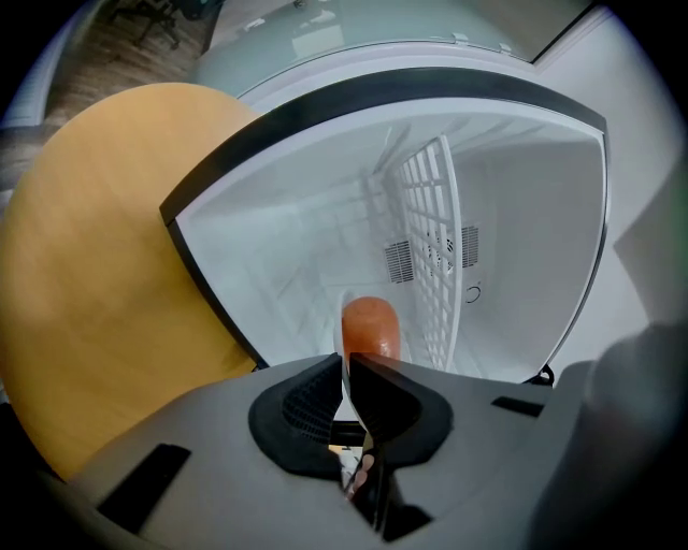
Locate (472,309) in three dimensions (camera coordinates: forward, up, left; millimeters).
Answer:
(349, -92, -326)

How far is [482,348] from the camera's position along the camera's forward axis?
26.5 cm

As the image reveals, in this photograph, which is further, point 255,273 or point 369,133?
point 255,273

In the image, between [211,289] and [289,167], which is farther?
[211,289]

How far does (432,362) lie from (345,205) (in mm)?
359

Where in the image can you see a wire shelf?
(431, 247)

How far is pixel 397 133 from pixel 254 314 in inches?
8.09

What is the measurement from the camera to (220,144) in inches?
2.88

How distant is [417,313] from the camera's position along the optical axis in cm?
37.7

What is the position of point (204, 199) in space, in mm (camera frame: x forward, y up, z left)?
(92, 55, 104)

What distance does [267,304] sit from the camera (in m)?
0.183

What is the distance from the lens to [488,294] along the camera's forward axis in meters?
0.326

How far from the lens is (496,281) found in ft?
0.979

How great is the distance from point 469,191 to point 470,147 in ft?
0.272

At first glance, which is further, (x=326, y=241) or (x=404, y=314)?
(x=404, y=314)

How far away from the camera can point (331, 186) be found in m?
0.261

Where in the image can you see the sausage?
[371, 329]

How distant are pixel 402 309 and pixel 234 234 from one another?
0.368 m

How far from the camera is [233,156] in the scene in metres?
0.077
